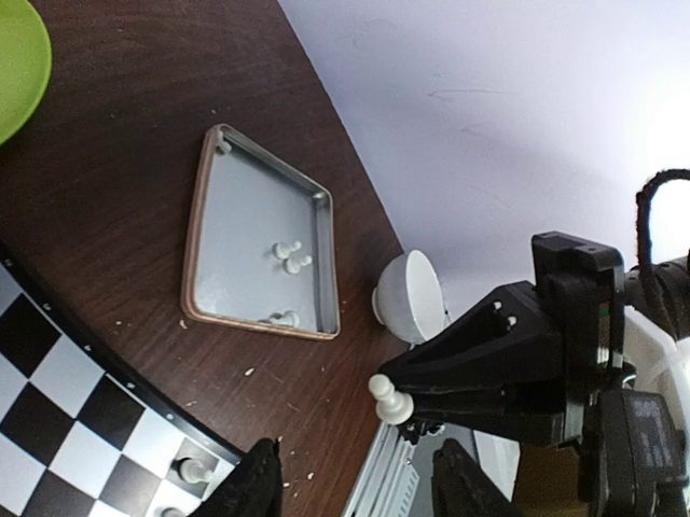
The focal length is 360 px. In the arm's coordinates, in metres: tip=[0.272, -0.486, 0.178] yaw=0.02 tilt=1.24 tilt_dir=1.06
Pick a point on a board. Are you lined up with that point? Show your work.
Board: at (94, 442)
Going straight down, the gripper lands at: (138, 436)
Offset right in the picture ~ -0.026 m
Offset up in the picture ~ -0.009 m
Picture right, in the arm's axes = (cos(yaw), sin(yaw)) = (cos(0.02), sin(0.02)) = (1.000, 0.020)
Picture up, in the arm's axes = (-sin(yaw), cos(yaw)) = (-0.020, 1.000)
Move = offset right * picture right + offset up * picture up = -0.026 * (1.000, 0.020) + (-0.009) * (-0.020, 1.000) = (-0.026, -0.010) m
Target = tip + move = (0.272, -0.486) + (-0.026, -0.010) = (0.246, -0.496) m
Length of the move = sqrt((-0.026)**2 + (-0.010)**2) = 0.028 m
Lined up (within 0.02 m)? 0.028 >= 0.02, so no
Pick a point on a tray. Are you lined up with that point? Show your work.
Tray: at (254, 204)
Going straight down, the gripper lands at: (138, 436)
Offset right in the picture ~ 0.063 m
Offset up in the picture ~ 0.212 m
Picture right, in the arm's axes = (cos(yaw), sin(yaw)) = (cos(0.02), sin(0.02)) = (1.000, 0.020)
Picture up, in the arm's axes = (-sin(yaw), cos(yaw)) = (-0.020, 1.000)
Move = offset right * picture right + offset up * picture up = 0.063 * (1.000, 0.020) + 0.212 * (-0.020, 1.000) = (0.059, 0.213) m
Target = tip + move = (0.272, -0.486) + (0.059, 0.213) = (0.331, -0.273) m
Length of the move = sqrt(0.059**2 + 0.213**2) = 0.221 m
Lined up (within 0.02 m)? 0.221 >= 0.02, so no
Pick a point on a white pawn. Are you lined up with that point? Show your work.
White pawn: at (394, 406)
Going straight down, the gripper lands at: (138, 436)
Offset right in the picture ~ 0.042 m
Offset up in the picture ~ 0.021 m
Picture right, in the arm's axes = (cos(yaw), sin(yaw)) = (cos(0.02), sin(0.02)) = (1.000, 0.020)
Picture up, in the arm's axes = (-sin(yaw), cos(yaw)) = (-0.020, 1.000)
Move = offset right * picture right + offset up * picture up = 0.042 * (1.000, 0.020) + 0.021 * (-0.020, 1.000) = (0.042, 0.022) m
Target = tip + move = (0.272, -0.486) + (0.042, 0.022) = (0.314, -0.464) m
Length of the move = sqrt(0.042**2 + 0.022**2) = 0.047 m
Lined up (within 0.02 m)? 0.047 >= 0.02, so no
